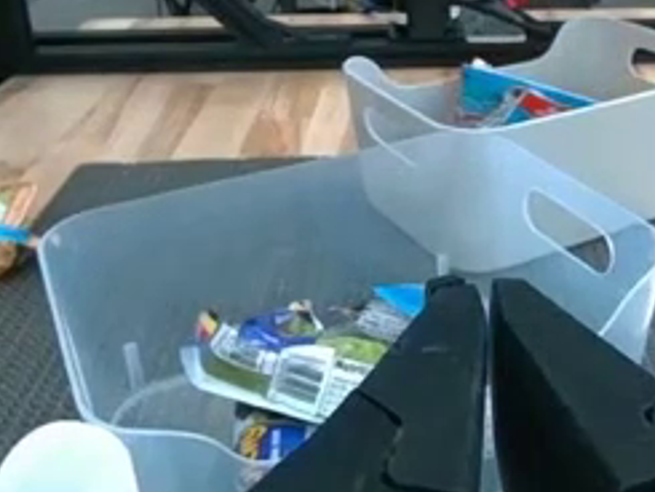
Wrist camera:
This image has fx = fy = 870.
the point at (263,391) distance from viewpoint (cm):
30.9
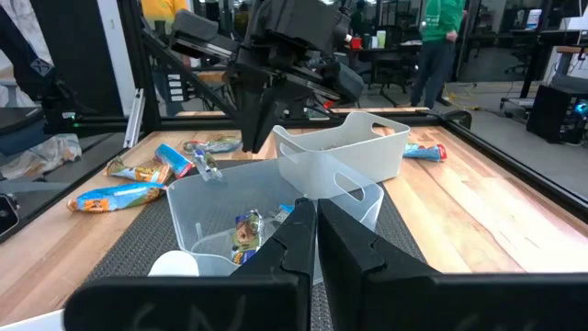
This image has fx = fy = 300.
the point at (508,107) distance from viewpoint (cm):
382.1
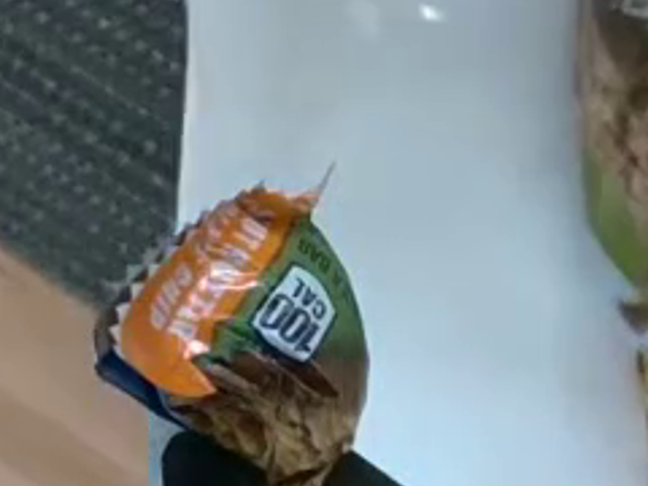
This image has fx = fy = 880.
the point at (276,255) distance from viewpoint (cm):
9.6
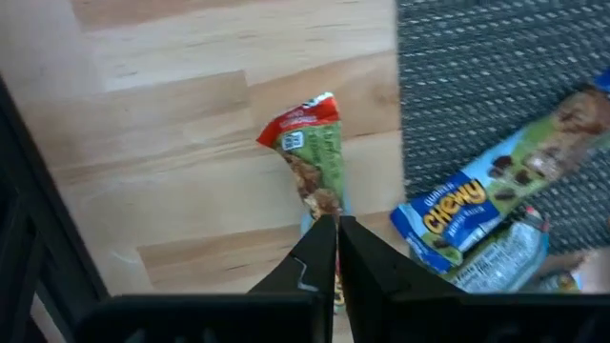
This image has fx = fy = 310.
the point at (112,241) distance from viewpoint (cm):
17.2
